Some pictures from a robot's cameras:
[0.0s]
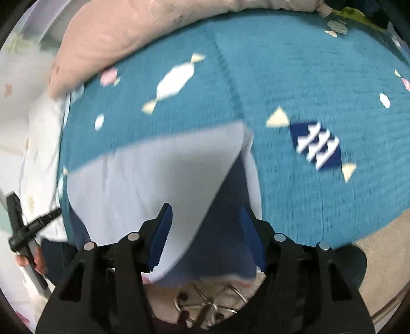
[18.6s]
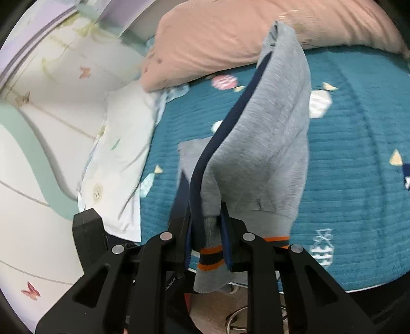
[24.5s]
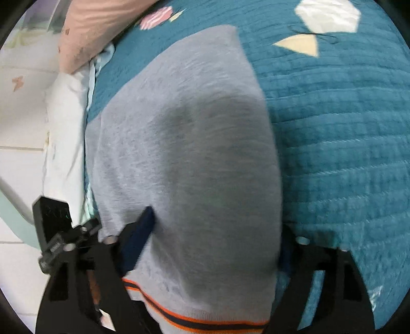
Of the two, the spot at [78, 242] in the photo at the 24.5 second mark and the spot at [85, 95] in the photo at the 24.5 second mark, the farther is the spot at [85, 95] in the photo at the 24.5 second mark.
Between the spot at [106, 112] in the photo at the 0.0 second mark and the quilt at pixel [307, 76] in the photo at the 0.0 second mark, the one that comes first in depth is the quilt at pixel [307, 76] in the photo at the 0.0 second mark.
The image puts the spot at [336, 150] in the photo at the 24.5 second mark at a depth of three inches.
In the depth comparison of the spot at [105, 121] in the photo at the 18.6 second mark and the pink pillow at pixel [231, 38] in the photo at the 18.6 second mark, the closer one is the pink pillow at pixel [231, 38] in the photo at the 18.6 second mark.
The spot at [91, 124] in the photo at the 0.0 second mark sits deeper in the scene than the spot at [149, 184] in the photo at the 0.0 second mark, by four inches.
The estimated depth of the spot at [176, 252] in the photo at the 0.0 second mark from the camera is nine inches.
